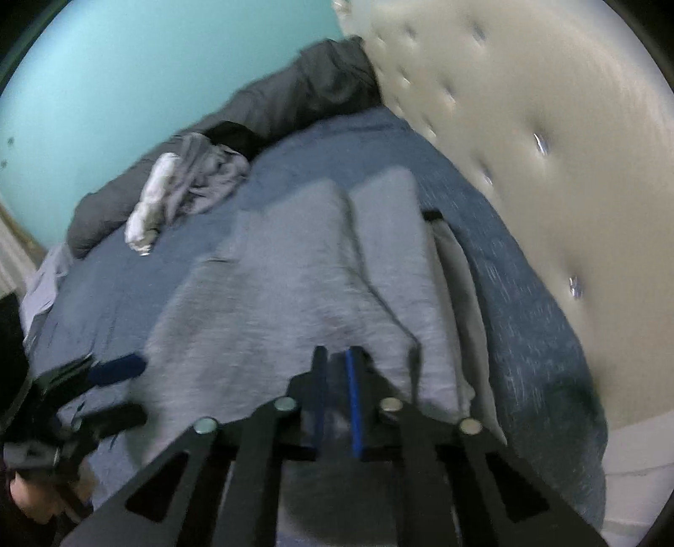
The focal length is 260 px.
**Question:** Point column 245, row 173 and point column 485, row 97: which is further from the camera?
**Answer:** Of point column 245, row 173 and point column 485, row 97, the one farther from the camera is point column 245, row 173.

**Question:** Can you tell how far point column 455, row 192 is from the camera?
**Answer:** Point column 455, row 192 sits 31.8 cm from the camera.

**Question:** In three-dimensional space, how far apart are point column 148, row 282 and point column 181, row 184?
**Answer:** distance from point column 148, row 282 to point column 181, row 184 is roughly 32.8 cm

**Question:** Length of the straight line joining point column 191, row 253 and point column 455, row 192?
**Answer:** The vector from point column 191, row 253 to point column 455, row 192 has a length of 50.4 cm.

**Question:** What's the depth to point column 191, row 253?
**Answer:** Point column 191, row 253 lies at roughly 48.4 cm from the camera.

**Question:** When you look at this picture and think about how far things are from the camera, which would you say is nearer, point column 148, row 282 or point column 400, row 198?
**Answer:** Looking at point column 148, row 282 and point column 400, row 198, what sits nearer the lens is point column 400, row 198.

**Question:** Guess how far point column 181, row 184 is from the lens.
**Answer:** The depth of point column 181, row 184 is 62.9 cm.

